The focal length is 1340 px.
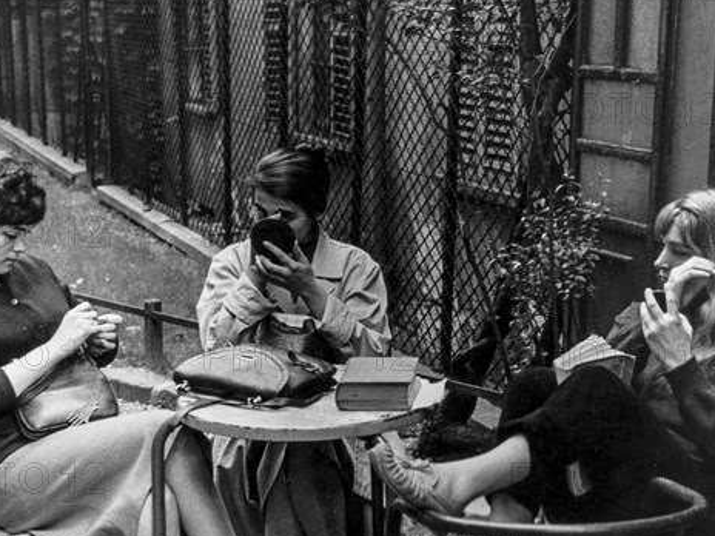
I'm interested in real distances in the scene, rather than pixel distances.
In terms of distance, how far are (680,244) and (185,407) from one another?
1440mm

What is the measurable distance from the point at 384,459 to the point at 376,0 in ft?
15.0

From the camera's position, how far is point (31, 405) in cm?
381

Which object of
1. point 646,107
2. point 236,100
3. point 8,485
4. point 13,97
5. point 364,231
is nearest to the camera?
point 8,485

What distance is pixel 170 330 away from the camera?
8447mm

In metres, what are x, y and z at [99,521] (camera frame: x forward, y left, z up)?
(3.72, 0.72, -0.71)

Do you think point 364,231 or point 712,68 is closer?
point 712,68

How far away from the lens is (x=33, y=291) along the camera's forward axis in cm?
418

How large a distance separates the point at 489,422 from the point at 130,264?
5.13m

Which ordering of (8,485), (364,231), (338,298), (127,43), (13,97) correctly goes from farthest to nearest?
(13,97)
(127,43)
(364,231)
(338,298)
(8,485)

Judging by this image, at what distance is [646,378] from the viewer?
152 inches

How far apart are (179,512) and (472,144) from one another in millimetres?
3385

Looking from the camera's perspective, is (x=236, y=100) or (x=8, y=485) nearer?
(x=8, y=485)

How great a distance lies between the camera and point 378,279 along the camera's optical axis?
4.63 meters

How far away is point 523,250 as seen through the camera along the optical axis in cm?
507

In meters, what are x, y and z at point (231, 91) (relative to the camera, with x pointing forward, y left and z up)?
(10.49, 0.98, 1.38)

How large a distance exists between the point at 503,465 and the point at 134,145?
33.3 ft

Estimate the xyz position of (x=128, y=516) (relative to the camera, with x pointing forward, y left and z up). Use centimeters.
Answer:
(370, 63, -69)

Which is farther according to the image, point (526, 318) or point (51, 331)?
point (526, 318)

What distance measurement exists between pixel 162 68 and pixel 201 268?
8.78 feet

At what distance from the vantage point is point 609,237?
5.73 m

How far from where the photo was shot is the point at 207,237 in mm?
10797

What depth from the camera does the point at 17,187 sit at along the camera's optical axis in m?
3.94
